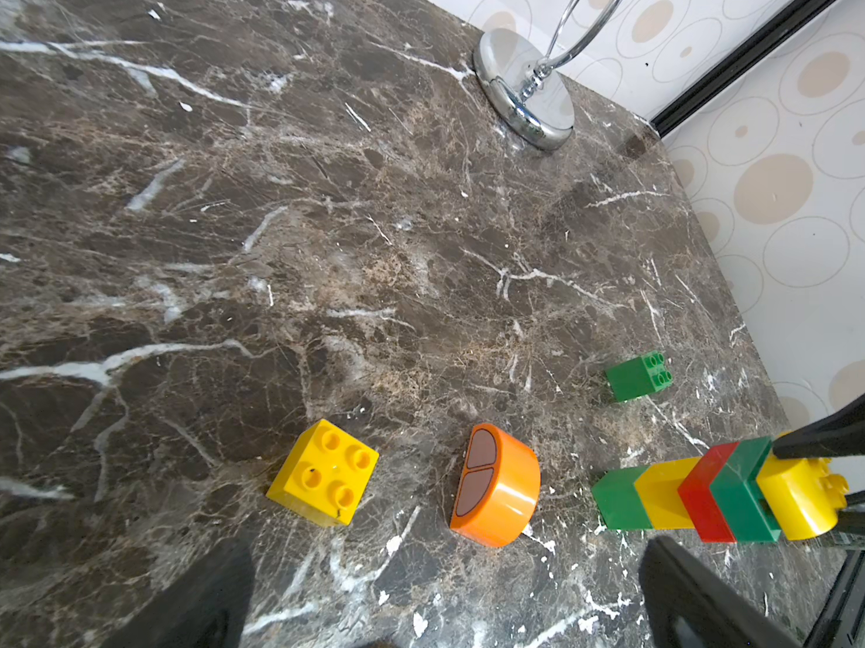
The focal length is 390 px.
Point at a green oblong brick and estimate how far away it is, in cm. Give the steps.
Position in the image: (735, 491)
Edges: (738, 444), (748, 542)
Size in the image = √((748 − 738)² + (542 − 444)²) = 99 px
True size ≈ 5.7 cm
Depth = focal length × true size / size in the image = 390 × 5.7 / 99 = 22.5 cm
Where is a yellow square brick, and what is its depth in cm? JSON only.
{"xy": [326, 472], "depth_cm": 16.7}
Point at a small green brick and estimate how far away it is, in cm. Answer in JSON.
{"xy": [642, 376], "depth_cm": 34.7}
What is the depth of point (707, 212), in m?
0.727
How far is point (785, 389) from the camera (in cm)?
64.8
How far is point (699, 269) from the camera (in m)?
0.600
